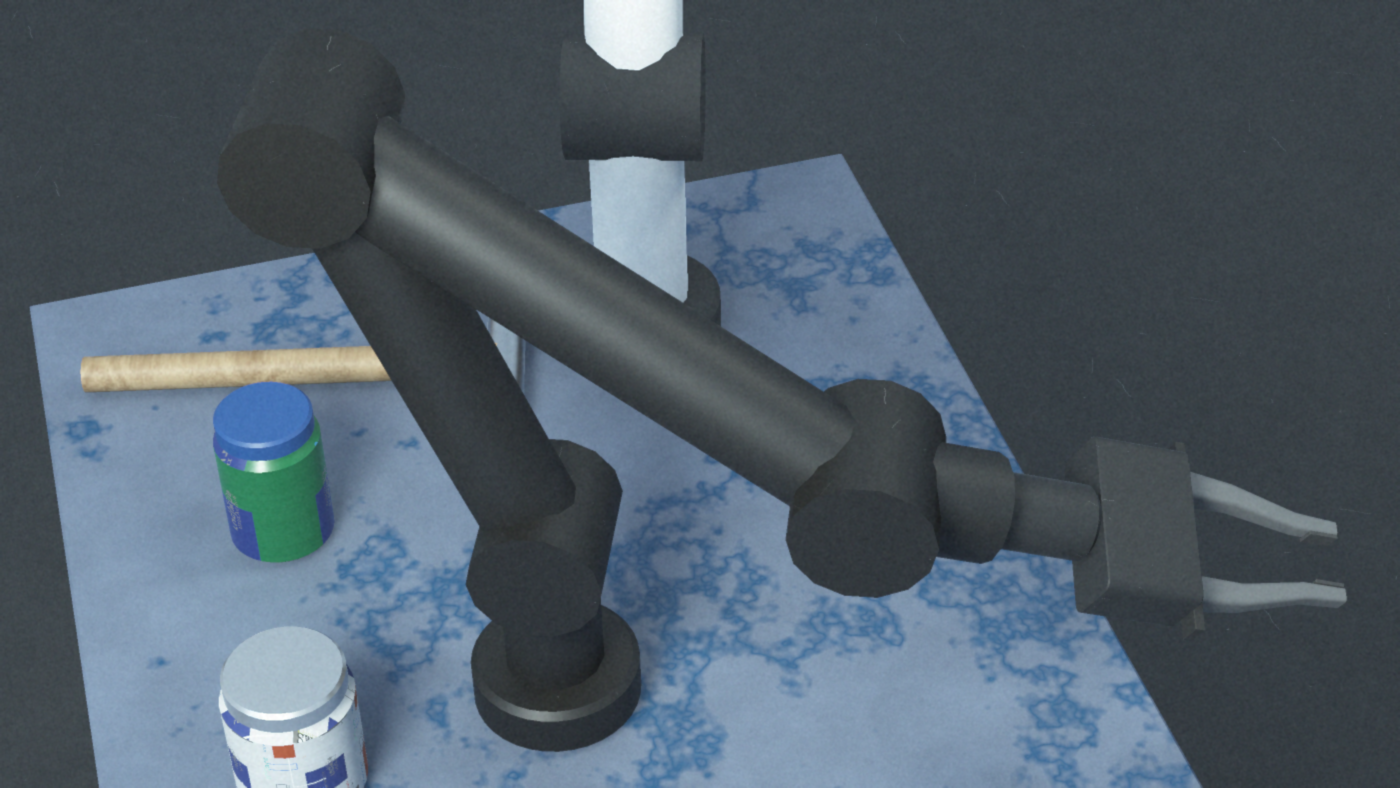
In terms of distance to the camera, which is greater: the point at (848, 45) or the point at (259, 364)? The point at (848, 45).
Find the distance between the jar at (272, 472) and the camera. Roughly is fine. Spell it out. One hundred fifty-seven centimetres.
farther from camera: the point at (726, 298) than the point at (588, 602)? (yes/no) Yes.
